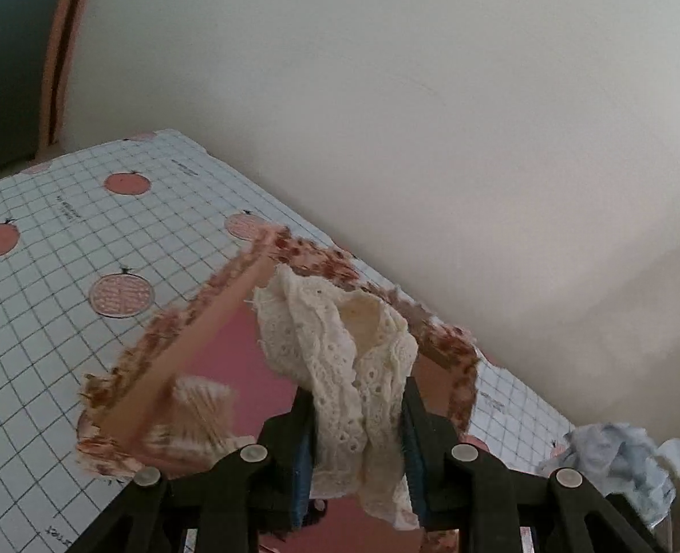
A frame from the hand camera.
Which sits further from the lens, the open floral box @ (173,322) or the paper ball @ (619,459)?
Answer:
the open floral box
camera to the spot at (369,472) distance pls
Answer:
9.7 cm
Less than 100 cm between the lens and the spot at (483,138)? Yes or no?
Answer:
yes
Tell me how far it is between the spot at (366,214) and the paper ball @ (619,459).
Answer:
50.0 cm
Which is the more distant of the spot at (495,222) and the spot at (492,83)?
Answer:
the spot at (495,222)
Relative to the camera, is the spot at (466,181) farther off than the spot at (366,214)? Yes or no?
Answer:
no
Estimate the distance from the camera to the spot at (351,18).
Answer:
44.6 cm
